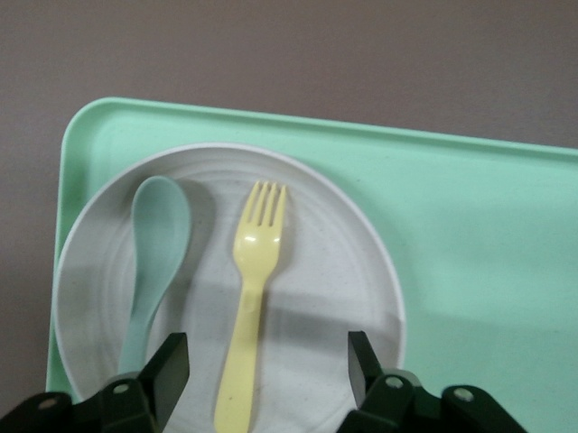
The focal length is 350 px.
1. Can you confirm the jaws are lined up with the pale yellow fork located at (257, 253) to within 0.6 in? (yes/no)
no
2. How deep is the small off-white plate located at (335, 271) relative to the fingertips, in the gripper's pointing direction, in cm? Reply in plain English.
Along the gripper's pointing direction, the small off-white plate located at (335, 271) lies ahead of the fingertips by 4.2 cm.
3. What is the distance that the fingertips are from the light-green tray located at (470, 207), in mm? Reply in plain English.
Right now, the light-green tray located at (470, 207) is 130 mm from the gripper tips.
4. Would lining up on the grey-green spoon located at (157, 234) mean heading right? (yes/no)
no
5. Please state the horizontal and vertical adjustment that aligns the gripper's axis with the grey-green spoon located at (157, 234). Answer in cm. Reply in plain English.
To line the gripper up with the grey-green spoon located at (157, 234) in its own frame, it should move 6.2 cm left and 4.7 cm up.
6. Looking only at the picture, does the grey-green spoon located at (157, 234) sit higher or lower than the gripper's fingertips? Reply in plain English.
The grey-green spoon located at (157, 234) is higher in the picture.
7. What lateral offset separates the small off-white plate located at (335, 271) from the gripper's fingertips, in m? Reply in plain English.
The TCP must translate sideways to align with the small off-white plate located at (335, 271), by 0.037 m right.
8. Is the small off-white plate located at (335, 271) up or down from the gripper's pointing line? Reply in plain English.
To aim directly at the small off-white plate located at (335, 271), the end effector must shift, in its own frame, up.
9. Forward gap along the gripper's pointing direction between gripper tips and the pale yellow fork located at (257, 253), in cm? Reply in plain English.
The gripper's remaining advance to be level with the pale yellow fork located at (257, 253) is 3.6 cm.
